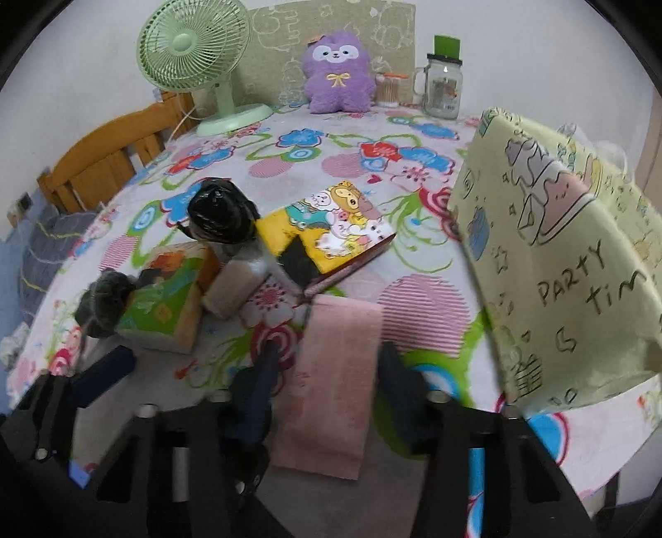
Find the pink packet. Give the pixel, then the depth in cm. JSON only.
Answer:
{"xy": [331, 384], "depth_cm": 10.7}

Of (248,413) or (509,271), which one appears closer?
(248,413)

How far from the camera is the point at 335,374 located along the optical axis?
0.110 meters

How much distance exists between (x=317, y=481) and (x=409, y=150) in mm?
335

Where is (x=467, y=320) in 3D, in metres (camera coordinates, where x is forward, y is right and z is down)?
(0.133, 0.081, 0.021)

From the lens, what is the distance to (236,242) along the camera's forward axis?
5.01 inches

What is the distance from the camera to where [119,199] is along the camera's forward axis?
28.5 centimetres

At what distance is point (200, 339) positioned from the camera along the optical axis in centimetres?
13.7

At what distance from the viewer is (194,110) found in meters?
0.484

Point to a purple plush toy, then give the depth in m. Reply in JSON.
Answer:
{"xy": [336, 70], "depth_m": 0.353}

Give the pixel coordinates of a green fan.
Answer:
(194, 45)

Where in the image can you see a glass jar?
(443, 89)

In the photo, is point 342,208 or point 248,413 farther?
point 342,208

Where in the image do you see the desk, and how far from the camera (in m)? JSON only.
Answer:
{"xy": [289, 493], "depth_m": 0.084}

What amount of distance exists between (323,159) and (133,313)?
0.799 feet

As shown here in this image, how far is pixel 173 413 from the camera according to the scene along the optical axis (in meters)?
0.064

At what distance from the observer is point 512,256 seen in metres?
0.099

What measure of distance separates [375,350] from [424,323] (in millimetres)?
37

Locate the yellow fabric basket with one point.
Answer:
(559, 270)

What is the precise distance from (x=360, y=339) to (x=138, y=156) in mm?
863

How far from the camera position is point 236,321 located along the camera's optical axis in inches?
5.64

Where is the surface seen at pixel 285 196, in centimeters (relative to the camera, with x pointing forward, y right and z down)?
(22.1, -4.0, -7.9)

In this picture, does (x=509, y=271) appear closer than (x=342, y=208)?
Yes
